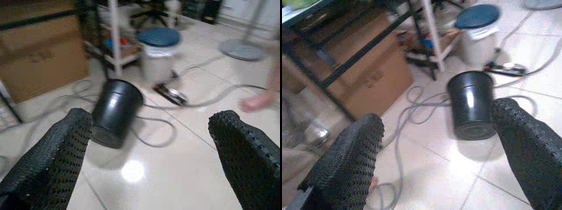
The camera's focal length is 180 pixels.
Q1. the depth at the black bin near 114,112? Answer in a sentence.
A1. The black bin near 114,112 sits about 75 cm away.

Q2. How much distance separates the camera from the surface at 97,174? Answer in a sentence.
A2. The camera is 76 cm from the surface at 97,174.

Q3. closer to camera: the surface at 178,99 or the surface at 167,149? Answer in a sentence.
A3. The closer one is the surface at 167,149.

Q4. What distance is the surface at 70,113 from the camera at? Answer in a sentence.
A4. It's about 9 cm away.

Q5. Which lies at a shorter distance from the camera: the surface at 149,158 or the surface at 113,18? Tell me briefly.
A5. the surface at 149,158

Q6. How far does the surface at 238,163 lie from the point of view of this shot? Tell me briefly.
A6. 8 cm, roughly.

